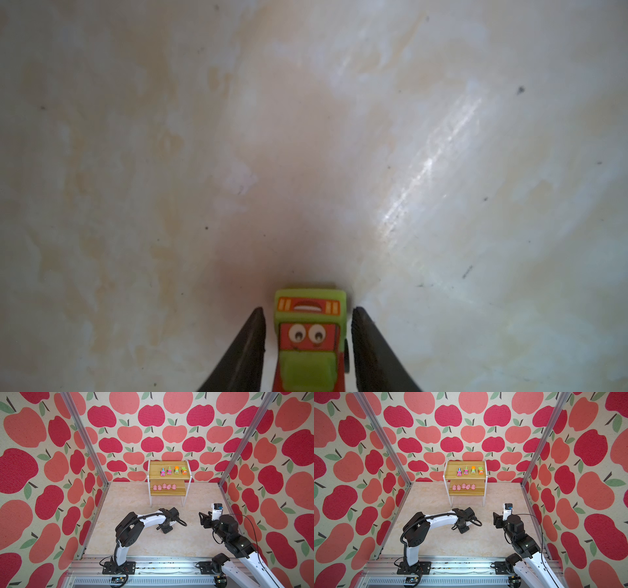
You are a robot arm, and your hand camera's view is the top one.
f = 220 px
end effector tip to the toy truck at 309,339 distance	0.015 m
